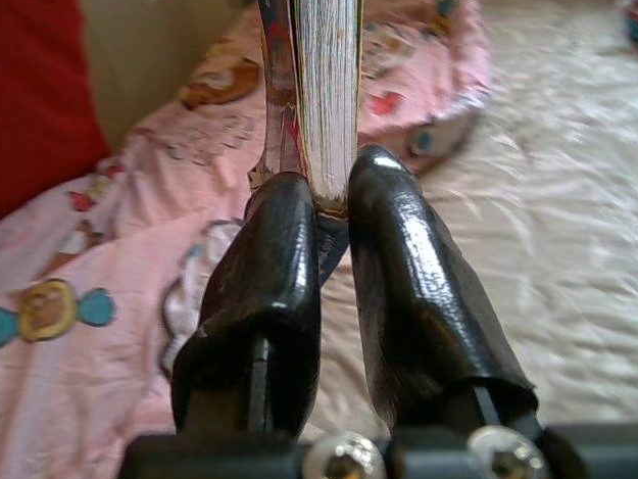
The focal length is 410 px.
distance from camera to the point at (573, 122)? Roughly 686 millimetres from the viewpoint.
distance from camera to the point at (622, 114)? Roughly 685 millimetres from the viewpoint.
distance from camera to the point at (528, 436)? Roughly 62 millimetres from the viewpoint.
